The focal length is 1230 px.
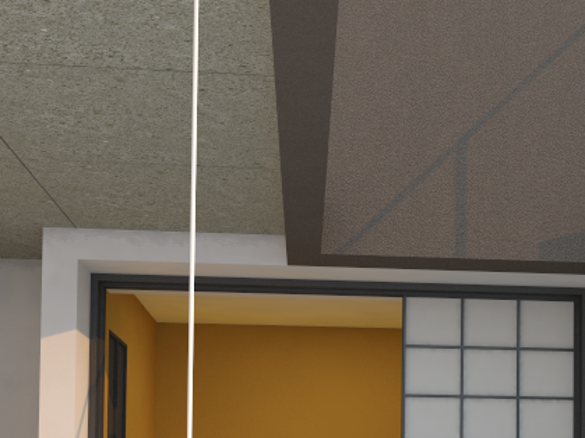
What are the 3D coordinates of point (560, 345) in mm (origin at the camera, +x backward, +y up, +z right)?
(-6440, -647, 1412)

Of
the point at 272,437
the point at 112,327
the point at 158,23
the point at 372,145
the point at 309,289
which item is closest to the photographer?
the point at 158,23

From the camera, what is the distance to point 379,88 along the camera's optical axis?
19.5 ft

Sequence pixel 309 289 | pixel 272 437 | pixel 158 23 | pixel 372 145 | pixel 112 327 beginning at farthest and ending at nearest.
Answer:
pixel 272 437
pixel 112 327
pixel 309 289
pixel 372 145
pixel 158 23

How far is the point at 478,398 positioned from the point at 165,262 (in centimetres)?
174

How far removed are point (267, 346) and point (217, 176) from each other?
13.9 ft

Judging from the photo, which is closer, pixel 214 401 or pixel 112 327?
pixel 112 327

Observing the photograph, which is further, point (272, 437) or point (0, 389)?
point (272, 437)

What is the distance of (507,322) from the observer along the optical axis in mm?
6471

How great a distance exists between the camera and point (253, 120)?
4341mm

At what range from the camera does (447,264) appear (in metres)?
5.90

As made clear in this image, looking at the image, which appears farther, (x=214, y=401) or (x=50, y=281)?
(x=214, y=401)

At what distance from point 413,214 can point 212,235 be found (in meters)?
0.99

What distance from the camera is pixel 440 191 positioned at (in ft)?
19.1

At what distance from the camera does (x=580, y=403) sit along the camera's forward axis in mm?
6315

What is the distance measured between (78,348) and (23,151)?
149cm

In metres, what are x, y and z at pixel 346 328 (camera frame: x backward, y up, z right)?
(-9.18, -0.80, 0.39)

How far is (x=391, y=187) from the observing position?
583 centimetres

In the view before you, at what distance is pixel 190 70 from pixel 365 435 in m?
5.54

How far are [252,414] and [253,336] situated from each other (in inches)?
22.6

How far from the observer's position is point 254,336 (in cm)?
917

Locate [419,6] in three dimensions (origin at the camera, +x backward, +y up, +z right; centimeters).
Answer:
(-602, 98, 60)

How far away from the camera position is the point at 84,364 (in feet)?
20.3
